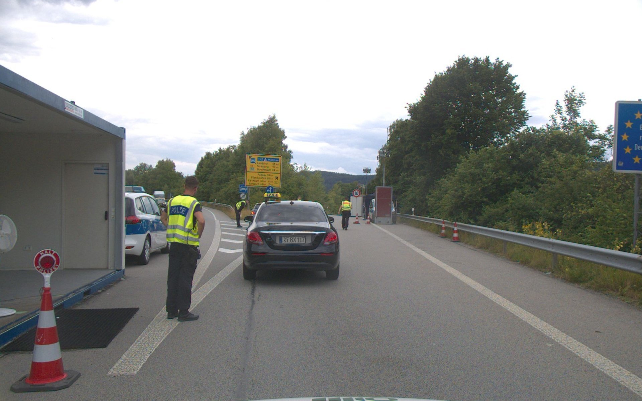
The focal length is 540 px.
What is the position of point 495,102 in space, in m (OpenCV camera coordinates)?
(14.06, -7.55, 44.95)

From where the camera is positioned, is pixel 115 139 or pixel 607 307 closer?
pixel 607 307

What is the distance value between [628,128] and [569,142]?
38.2 feet

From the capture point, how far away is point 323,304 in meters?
7.92

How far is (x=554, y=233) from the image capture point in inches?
586

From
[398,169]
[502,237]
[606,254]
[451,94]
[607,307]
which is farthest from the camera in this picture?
[398,169]

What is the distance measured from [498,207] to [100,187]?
51.0 ft

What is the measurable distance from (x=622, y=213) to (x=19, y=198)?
14.5 meters

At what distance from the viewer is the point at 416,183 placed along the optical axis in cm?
5210

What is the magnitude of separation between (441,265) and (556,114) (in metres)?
19.6

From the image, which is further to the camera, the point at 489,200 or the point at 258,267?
the point at 489,200

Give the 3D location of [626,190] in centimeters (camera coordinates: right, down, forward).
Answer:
(824, -18, 1483)

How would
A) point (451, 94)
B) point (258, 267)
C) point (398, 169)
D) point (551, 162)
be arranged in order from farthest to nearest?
point (398, 169), point (451, 94), point (551, 162), point (258, 267)

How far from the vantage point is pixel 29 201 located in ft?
33.9

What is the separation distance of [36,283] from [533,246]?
1141 cm

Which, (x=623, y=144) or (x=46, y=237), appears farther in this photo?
(x=623, y=144)

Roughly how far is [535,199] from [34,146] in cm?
1530

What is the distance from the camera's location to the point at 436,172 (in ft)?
136

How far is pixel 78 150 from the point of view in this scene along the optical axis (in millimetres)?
10503

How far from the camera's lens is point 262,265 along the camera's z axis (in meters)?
9.26

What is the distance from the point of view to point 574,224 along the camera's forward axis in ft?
54.9

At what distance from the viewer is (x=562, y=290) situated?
9642mm

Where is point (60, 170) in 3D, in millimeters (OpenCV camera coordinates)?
(-5153, -493, 10456)
